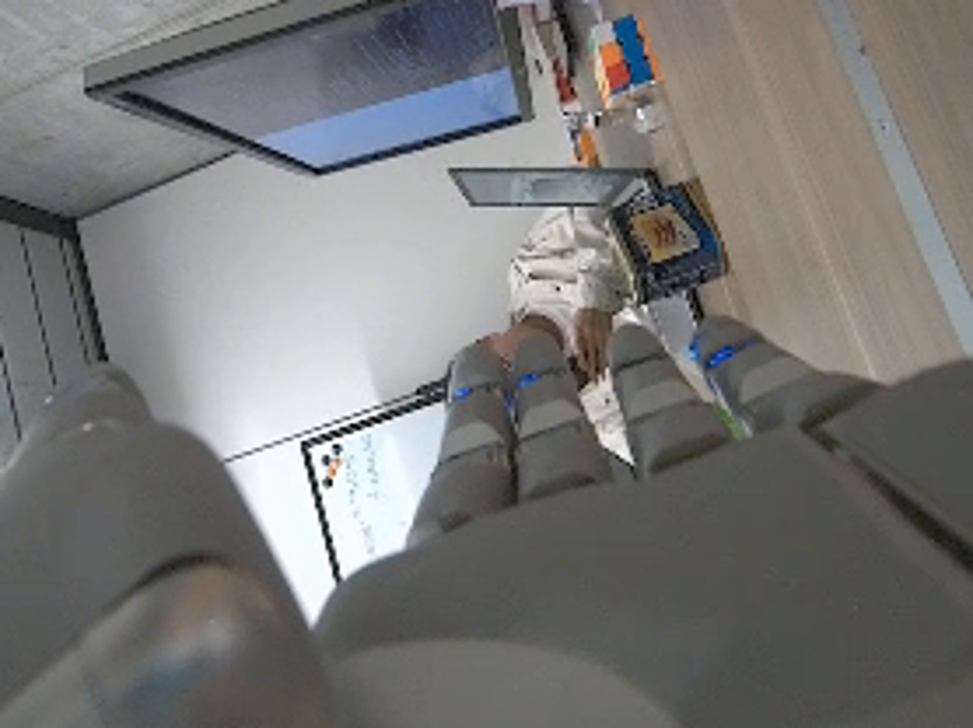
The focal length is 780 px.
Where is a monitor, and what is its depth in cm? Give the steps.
Pixel: (330, 71)
Endpoints: (168, 125), (514, 26)
Size in the image = √((514 - 168)² + (125 - 26)²) = 360 px
Actual size ≈ 35.3 cm
Depth = focal length × actual size / size in the image = 780 × 35.3 / 360 = 76.5 cm
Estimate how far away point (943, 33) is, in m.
0.226
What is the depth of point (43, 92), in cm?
185.4
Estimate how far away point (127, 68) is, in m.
0.656
